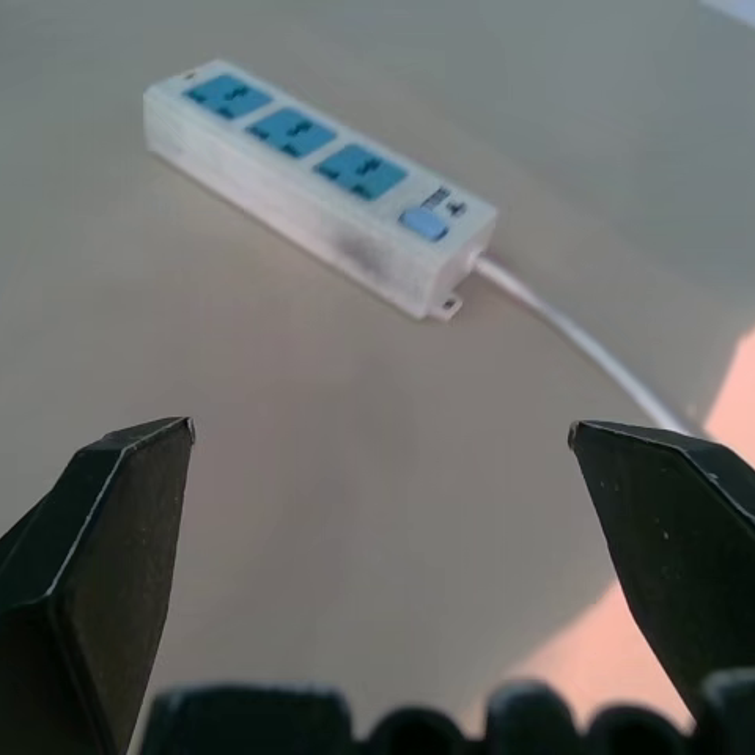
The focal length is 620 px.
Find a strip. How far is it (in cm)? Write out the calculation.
Position in the image: (315, 176)
Opposite edges: (146, 92), (470, 271)
Apparent size = sqrt((470 - 146)**2 + (271 - 92)**2) = 370 px
Actual size ~ 17.9 cm
Distance = focal length * actual size / apparent size = 620 * 17.9 / 370 = 30.0 cm
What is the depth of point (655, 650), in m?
0.08
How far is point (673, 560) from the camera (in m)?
0.08
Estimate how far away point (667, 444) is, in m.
0.08
